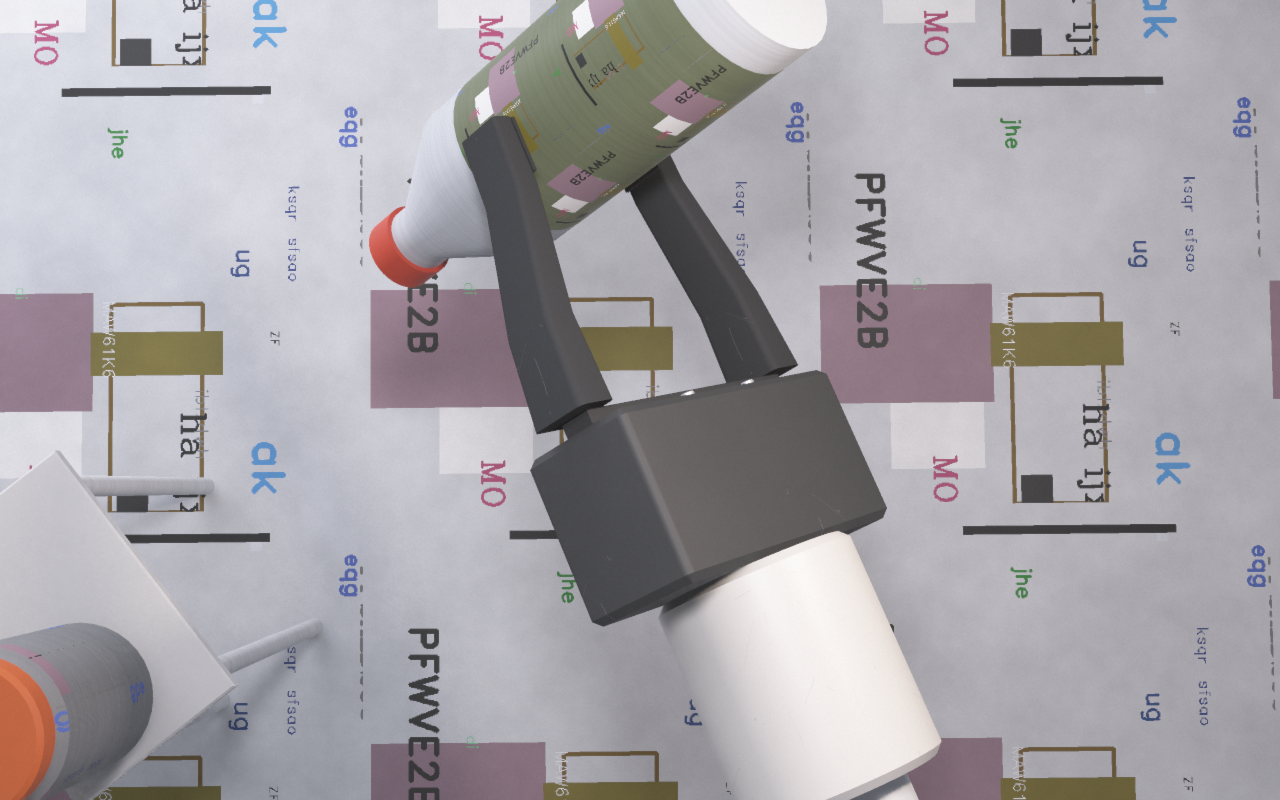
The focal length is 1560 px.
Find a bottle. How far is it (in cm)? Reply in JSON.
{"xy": [589, 111], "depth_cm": 52.2}
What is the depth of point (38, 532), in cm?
70.0
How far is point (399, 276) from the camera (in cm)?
62.1
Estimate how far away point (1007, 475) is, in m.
0.94
